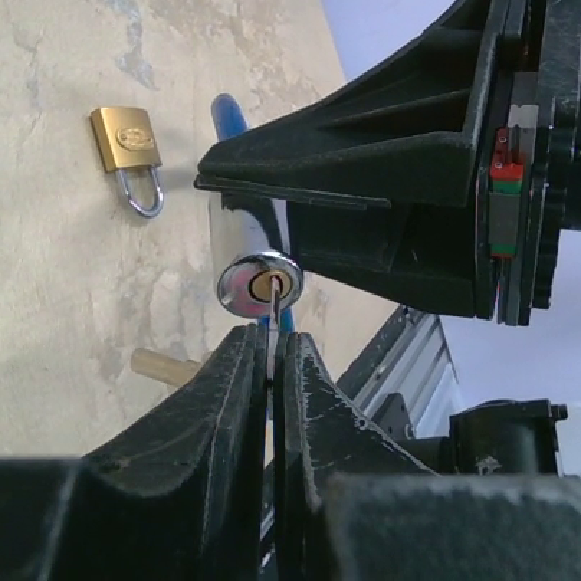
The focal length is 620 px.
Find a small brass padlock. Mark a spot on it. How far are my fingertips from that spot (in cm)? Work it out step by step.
Where the fingertips would meet: pixel (272, 343), depth ≈ 14.8 cm
Small brass padlock: pixel (128, 150), depth ≈ 31.3 cm
Forward = object depth - fingertip depth = 31.3 - 14.8 = 16.5 cm
Right of the fingertips ≈ -8.2 cm
Down from the fingertips ≈ -7.0 cm
Straight-line distance = sqrt(forward^2 + right^2 + down^2) = sqrt(16.5^2 + (-8.2)^2 + (-7.0)^2) = 19.7 cm
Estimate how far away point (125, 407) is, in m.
0.286
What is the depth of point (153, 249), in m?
0.327
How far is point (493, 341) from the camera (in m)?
0.718
